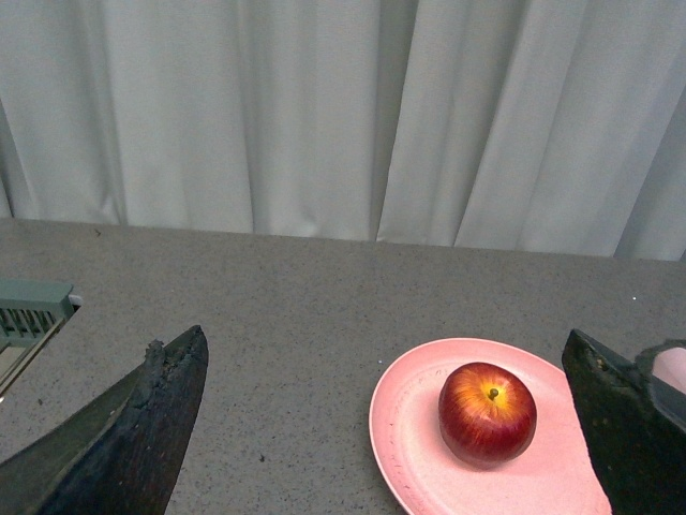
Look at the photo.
Q: Say whether the arm needs to shift left or right to align with the plate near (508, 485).
A: Right.
Q: Distance from the jaw tips to the plate along the approach axis (cm)?
A: 13.7 centimetres.
Q: How far forward must the end effector still travel before its fingertips draw even with the apple (cm)?
A: 15.8 centimetres.
Q: Give me the in-plane correction for aiming the gripper at the apple. Give it in cm.
A: Right by 10.6 centimetres, then down by 20.2 centimetres.
